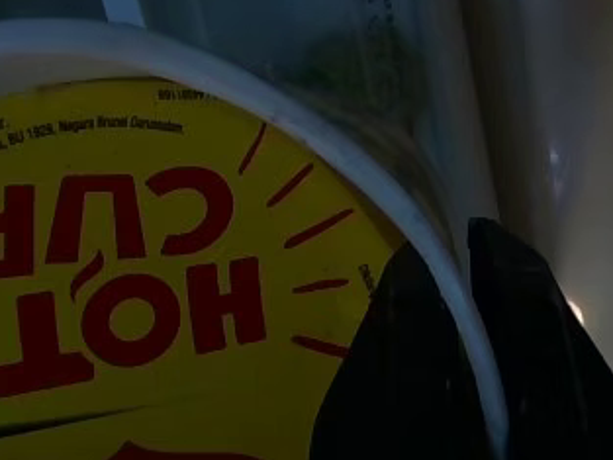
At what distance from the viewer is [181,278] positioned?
10.4cm

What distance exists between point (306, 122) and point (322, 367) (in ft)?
0.128

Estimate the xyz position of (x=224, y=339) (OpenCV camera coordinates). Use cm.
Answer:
(-1.0, 1.4, 10.6)

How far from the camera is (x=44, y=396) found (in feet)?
0.345

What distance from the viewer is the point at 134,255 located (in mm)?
102

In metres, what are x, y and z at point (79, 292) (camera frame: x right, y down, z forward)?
(-0.027, 0.007, 0.103)

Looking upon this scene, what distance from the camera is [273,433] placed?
0.107 m

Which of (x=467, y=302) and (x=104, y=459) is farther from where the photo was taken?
(x=104, y=459)

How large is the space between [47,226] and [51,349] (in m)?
0.016

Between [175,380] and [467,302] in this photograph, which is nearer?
[467,302]

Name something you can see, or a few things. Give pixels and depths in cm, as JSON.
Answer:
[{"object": "yellow Maggi Hot Cup", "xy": [67, 351], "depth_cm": 10.5}]

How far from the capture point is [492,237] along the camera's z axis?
0.299 feet

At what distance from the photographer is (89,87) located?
0.094m

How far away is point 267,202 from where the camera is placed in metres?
0.101

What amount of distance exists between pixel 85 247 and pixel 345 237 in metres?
0.031

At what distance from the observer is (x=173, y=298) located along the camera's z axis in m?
0.104

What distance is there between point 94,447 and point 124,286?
0.066 feet
